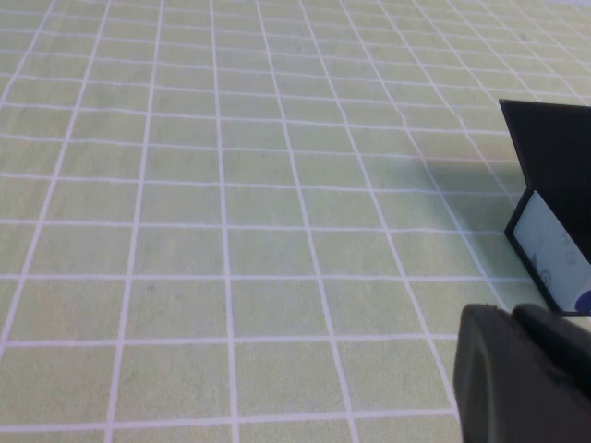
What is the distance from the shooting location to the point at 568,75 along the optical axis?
0.56m

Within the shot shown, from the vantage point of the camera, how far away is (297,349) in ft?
0.85

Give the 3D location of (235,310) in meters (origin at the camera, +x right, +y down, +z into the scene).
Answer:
(-0.027, 0.039, 0.271)

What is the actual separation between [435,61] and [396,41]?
1.98 inches

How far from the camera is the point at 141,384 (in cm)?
23.4

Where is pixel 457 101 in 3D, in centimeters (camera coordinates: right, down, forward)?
(14.1, -11.0, 48.0)

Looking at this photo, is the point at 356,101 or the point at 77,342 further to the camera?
the point at 356,101

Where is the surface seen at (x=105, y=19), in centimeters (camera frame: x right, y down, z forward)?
(-16.8, -19.0, 50.8)

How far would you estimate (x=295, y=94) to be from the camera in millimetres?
450

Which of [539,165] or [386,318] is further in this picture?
[539,165]

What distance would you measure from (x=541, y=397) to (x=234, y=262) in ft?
0.76

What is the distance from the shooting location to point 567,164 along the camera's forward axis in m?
0.33

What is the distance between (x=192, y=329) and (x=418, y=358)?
0.351ft

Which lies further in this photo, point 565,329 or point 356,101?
point 356,101

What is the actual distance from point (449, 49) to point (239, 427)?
18.36 inches

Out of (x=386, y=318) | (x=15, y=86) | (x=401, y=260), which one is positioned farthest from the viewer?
(x=15, y=86)

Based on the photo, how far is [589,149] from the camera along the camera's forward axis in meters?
0.33

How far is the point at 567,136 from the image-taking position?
338 mm

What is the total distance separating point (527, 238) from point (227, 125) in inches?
8.36

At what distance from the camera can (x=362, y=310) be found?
0.28 m

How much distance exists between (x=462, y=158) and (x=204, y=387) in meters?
0.26

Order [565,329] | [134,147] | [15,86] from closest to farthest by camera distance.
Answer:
1. [565,329]
2. [134,147]
3. [15,86]

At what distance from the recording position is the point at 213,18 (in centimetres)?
54.5
